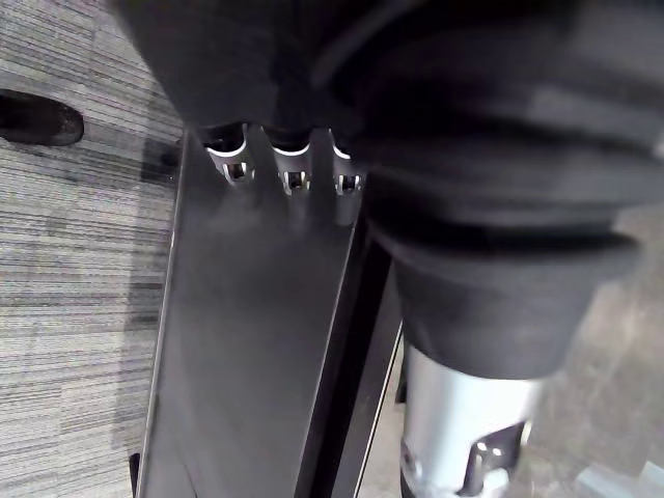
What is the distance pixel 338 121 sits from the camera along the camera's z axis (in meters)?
0.070

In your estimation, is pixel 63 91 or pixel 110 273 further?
pixel 110 273

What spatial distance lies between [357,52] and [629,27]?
0.037 metres

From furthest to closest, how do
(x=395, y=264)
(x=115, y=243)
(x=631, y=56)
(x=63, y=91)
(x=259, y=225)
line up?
(x=115, y=243) → (x=63, y=91) → (x=259, y=225) → (x=395, y=264) → (x=631, y=56)

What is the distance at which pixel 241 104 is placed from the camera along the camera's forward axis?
0.076m

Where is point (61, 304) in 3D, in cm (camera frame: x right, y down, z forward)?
(-49.0, 7.9, 54.8)

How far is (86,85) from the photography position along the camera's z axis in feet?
1.611

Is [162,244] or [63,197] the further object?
[162,244]

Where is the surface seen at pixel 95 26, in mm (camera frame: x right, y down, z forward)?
(-379, -360, 477)

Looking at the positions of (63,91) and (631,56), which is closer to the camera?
(631,56)

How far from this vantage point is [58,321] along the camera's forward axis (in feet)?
1.809

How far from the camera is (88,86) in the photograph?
493mm

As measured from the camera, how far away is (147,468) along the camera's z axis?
17.90 inches

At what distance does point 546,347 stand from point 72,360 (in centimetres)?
77.0

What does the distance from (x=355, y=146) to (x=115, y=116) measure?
632 mm

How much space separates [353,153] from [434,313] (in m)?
0.039

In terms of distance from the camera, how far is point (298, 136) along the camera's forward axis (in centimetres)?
12.9

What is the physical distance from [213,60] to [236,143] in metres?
0.073

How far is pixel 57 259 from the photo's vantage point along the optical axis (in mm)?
528

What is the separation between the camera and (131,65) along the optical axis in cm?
51.8

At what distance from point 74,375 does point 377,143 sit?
77.4 centimetres

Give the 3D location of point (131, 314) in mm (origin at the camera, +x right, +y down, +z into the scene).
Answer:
(-418, 110, 625)

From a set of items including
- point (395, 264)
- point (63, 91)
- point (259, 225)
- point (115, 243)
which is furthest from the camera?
point (115, 243)
